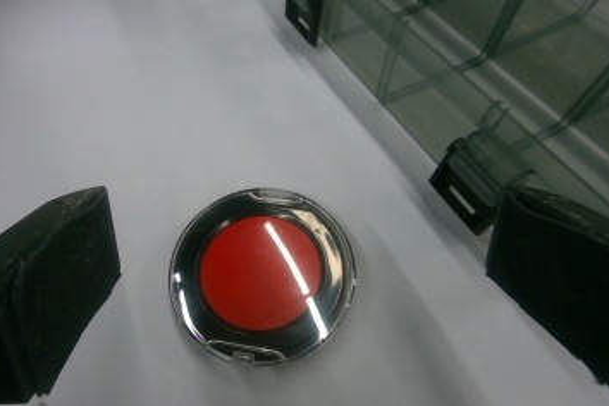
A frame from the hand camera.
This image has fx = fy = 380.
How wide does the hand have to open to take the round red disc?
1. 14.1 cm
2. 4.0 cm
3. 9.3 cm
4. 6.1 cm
2
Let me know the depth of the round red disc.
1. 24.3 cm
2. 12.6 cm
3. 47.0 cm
2
